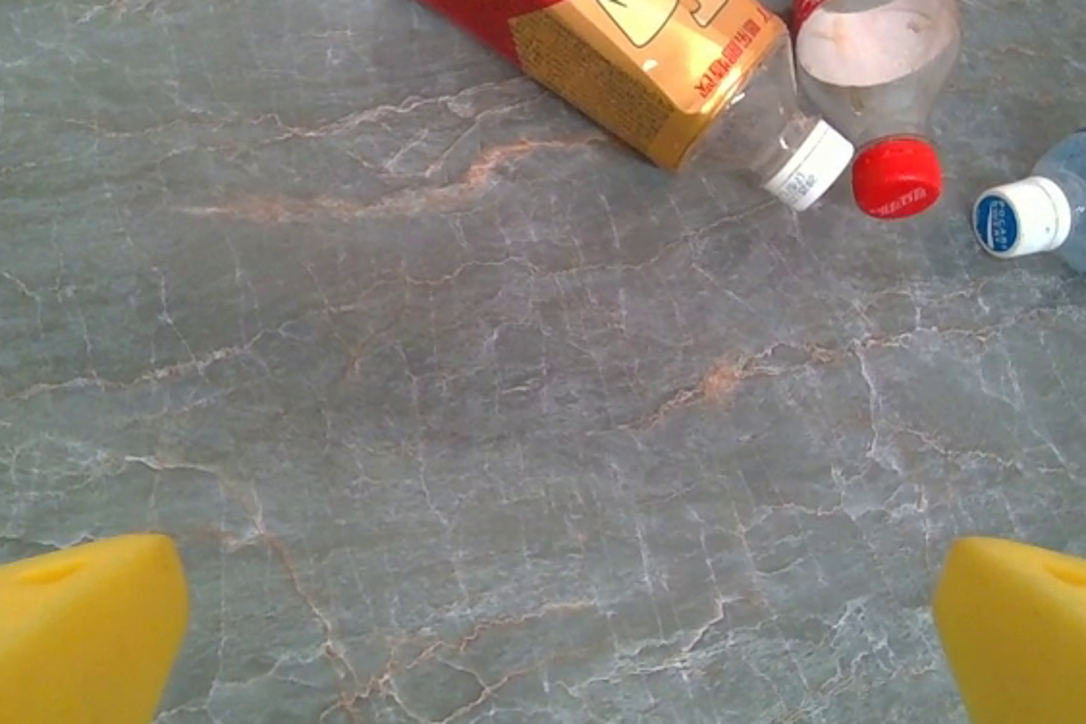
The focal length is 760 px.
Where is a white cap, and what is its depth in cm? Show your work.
Location: (1019, 219)
Edge pixels: (1012, 184), (1031, 253)
Span in the image = √((1031 - 1012)² + (253 - 184)²) = 72 px
Actual span ≈ 2.9 cm
Depth = focal length · actual span / span in the image = 760 · 2.9 / 72 = 30.6 cm
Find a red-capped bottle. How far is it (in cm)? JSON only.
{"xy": [878, 35], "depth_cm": 29.3}
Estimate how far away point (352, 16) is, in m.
0.285
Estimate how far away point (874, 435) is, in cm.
27.3
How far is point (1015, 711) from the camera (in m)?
0.080
